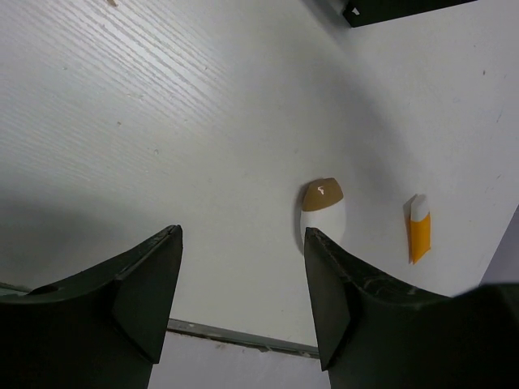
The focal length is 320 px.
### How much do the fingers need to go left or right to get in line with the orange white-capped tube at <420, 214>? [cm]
The off-center distance of the orange white-capped tube at <420, 214> from the gripper centerline is 24.5cm right.

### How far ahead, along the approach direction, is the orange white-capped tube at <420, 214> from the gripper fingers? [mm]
In the gripper's forward direction, the gap from the tips to the orange white-capped tube at <420, 214> measures 190mm.

